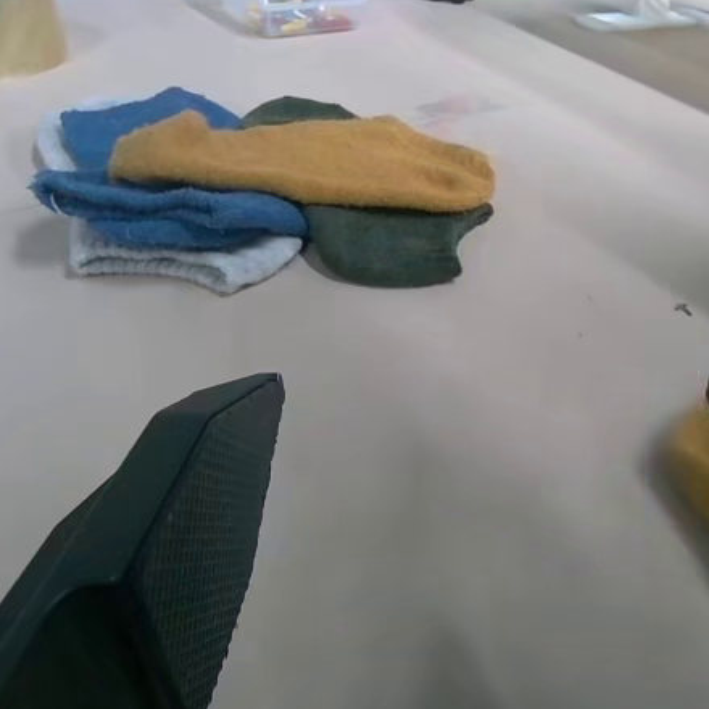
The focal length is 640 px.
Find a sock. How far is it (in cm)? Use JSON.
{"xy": [379, 163], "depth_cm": 29.8}
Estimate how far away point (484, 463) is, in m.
0.18
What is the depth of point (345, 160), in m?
0.29
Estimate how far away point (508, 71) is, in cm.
48.6
